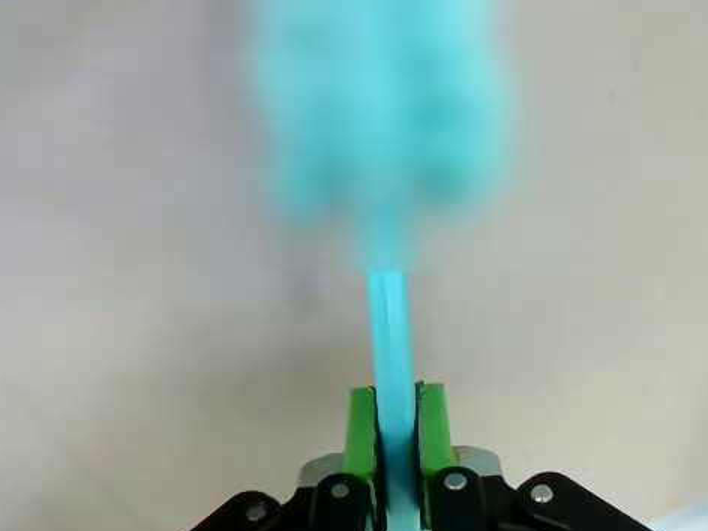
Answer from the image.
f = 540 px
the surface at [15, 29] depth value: 23.4 cm.
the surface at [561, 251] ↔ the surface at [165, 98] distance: 21.9 cm.
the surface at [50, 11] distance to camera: 23.6 cm.
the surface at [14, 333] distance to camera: 25.4 cm.
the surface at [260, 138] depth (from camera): 25.6 cm.
